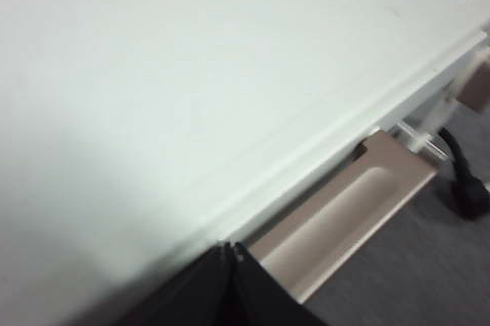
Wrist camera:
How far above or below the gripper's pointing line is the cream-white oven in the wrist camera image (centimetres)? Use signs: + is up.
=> 4.3
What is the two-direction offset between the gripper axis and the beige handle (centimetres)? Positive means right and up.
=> (3.7, 0.0)
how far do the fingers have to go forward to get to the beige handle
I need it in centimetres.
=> 3.1
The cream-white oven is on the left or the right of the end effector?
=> left
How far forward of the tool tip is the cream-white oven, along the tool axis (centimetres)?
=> 6.4
